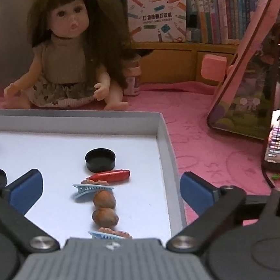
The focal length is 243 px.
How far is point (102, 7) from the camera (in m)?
0.376
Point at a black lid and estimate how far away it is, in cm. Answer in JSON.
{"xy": [100, 160], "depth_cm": 26.8}
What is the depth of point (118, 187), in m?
0.242
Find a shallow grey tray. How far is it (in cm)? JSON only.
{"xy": [168, 148], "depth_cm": 25.1}
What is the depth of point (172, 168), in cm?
22.7
